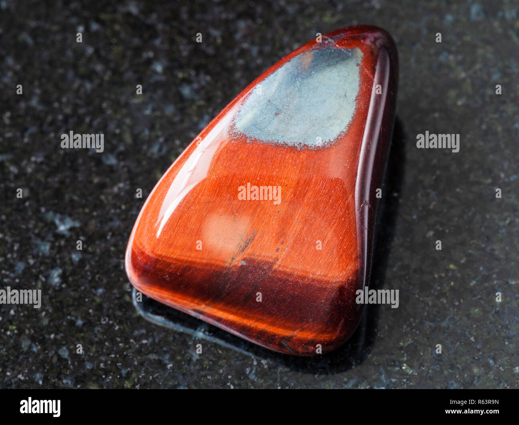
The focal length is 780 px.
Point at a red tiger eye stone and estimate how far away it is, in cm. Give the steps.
Location: (278, 200)
Edge pixels: (208, 321), (375, 28)
Apparent size = sqrt((375 - 208)^2 + (321 - 28)^2) = 337 px
Physical size: about 2.6 cm
Depth = focal length * physical size / apparent size = 780 * 2.6 / 337 = 6.0 cm
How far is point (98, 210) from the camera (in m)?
0.07
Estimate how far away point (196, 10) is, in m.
0.08
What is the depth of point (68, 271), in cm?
6.7
